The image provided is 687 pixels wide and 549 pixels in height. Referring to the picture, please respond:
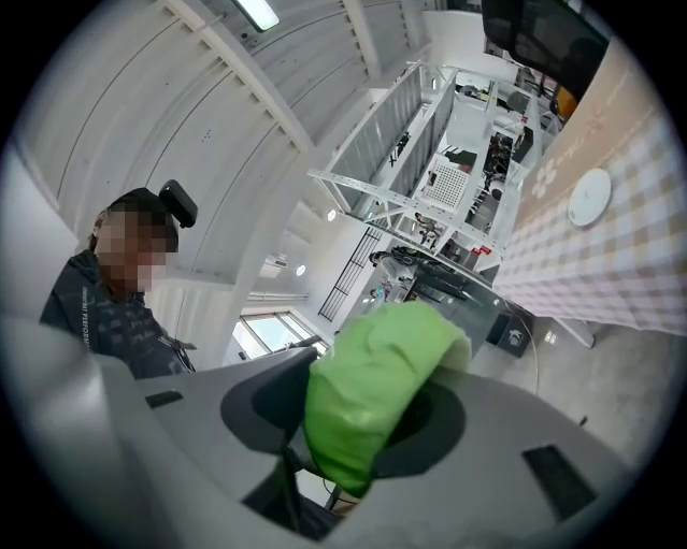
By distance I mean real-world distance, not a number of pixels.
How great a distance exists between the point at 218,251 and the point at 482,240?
90.26 inches

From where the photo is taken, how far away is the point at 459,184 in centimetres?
70.4

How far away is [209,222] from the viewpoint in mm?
1365

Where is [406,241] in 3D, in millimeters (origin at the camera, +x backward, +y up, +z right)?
(-1291, 277, 528)

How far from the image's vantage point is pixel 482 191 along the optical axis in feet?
10.116

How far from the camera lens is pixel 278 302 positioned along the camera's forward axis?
20.186 ft

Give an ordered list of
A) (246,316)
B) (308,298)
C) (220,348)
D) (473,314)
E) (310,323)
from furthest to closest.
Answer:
(308,298) > (310,323) > (246,316) > (220,348) > (473,314)

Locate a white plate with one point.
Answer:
[589, 197]

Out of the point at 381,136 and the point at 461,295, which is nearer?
the point at 381,136

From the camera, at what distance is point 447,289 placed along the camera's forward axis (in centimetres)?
199.2

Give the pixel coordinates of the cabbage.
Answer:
(369, 391)

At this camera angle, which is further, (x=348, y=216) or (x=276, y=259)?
(x=276, y=259)

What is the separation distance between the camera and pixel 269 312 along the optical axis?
586.8cm

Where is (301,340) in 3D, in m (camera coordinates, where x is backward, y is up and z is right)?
(-5.539, -2.356, -1.502)

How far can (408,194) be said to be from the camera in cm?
134.6

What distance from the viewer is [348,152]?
3.333ft

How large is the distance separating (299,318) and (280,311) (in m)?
0.865

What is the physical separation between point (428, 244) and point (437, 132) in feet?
15.464

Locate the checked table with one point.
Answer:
[612, 268]

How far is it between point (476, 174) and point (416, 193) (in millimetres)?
734
